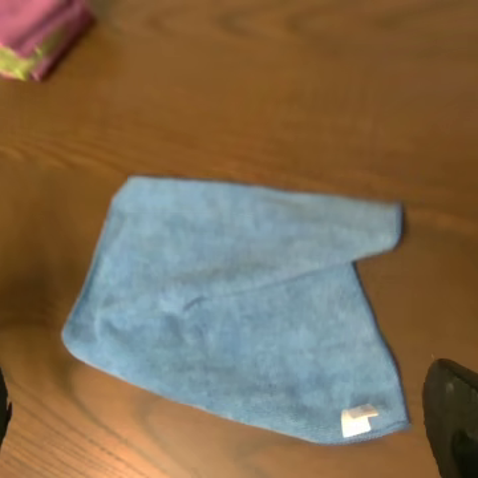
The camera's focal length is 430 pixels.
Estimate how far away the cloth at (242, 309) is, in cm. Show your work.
Real size ~ 29.0 cm
Edge pixels: (82, 289), (376, 326)
Apparent size = sqrt((376 - 82)**2 + (326 - 289)**2) = 296 px
Distance = focal length * real size / apparent size = 430 * 29.0 / 296 = 42.1 cm
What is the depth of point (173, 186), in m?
0.47
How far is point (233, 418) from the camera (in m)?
0.36
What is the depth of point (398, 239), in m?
0.38
